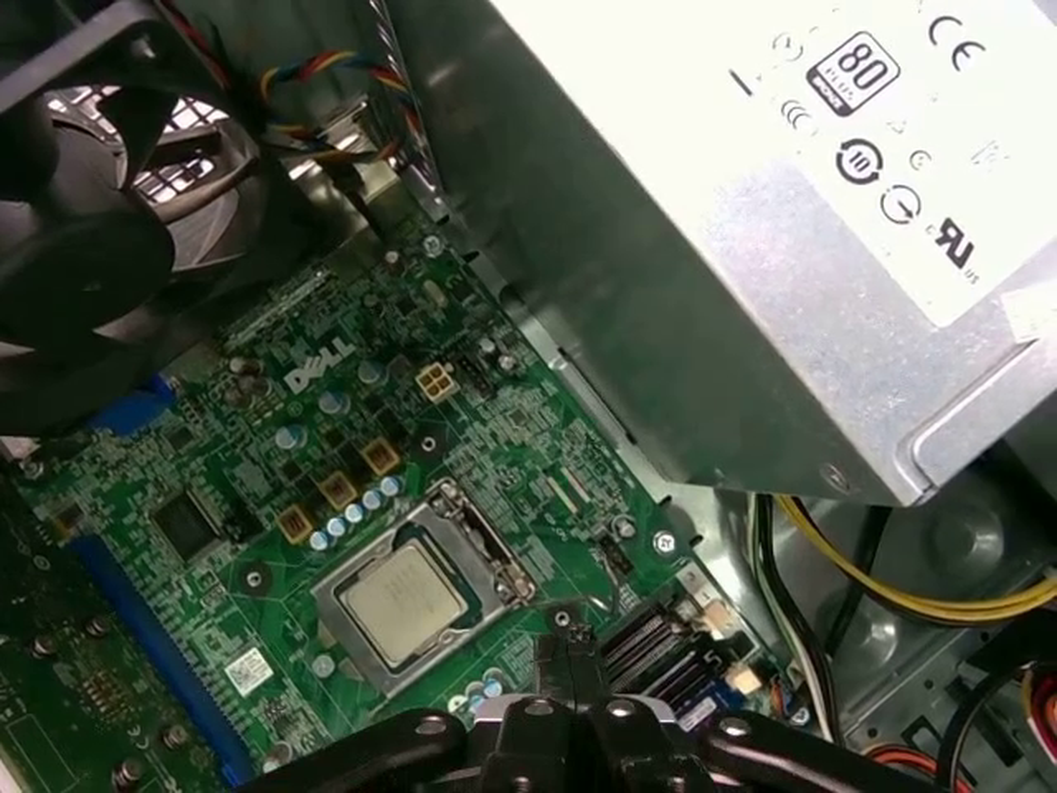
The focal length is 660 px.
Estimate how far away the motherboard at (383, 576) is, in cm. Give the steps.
Physical size ≈ 16.3 cm
Endpoints: (175, 697), (608, 446)
Apparent size = √((608 − 175)² + (697 − 446)²) = 500 px
Distance = focal length × physical size / apparent size = 660 × 16.3 / 500 = 21.5 cm
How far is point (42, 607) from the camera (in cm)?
18.4
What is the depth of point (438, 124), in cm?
16.9
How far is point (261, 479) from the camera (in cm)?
22.5
